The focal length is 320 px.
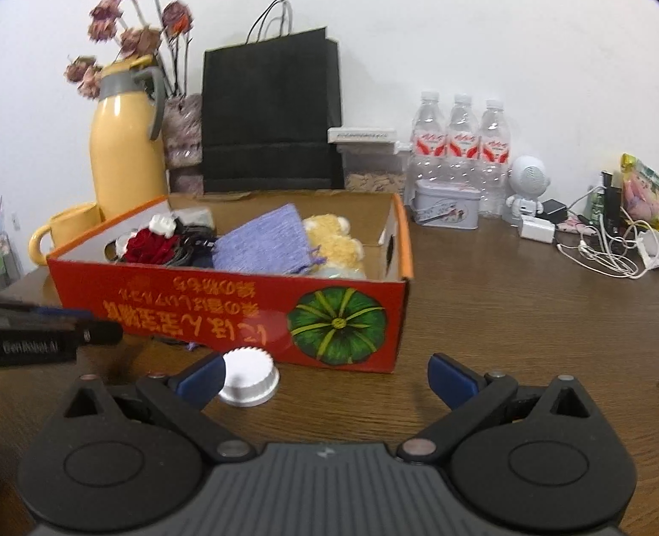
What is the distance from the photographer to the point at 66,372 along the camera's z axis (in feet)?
0.587

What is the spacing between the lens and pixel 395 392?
0.602 ft

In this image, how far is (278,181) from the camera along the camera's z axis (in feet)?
1.732

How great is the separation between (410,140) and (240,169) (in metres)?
0.316

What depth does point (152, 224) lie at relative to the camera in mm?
271

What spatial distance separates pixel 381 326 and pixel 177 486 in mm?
149

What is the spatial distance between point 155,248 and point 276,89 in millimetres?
350

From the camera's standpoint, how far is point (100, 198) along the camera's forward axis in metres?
0.421

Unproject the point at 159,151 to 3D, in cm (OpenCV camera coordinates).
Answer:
(-28.9, -20.0, 45.9)

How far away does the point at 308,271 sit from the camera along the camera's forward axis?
0.676 feet

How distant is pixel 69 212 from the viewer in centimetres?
41.0

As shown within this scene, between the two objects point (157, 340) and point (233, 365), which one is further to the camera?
point (157, 340)

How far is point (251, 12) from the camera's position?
0.493 m

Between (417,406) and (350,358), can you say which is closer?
(417,406)

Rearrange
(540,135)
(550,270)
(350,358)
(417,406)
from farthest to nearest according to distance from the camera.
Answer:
1. (540,135)
2. (550,270)
3. (350,358)
4. (417,406)

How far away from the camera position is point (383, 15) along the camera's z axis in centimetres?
45.6

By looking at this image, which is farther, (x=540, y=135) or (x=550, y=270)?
(x=540, y=135)

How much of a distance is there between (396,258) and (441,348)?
0.075 m

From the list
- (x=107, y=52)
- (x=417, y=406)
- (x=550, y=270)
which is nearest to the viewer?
(x=417, y=406)

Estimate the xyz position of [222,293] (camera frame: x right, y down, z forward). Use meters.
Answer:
(-0.065, 0.015, 0.186)

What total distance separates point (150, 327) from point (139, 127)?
37.1 cm

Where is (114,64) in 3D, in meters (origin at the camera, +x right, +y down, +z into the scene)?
(-0.353, -0.340, 0.351)

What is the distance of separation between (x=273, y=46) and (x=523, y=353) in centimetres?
55.7
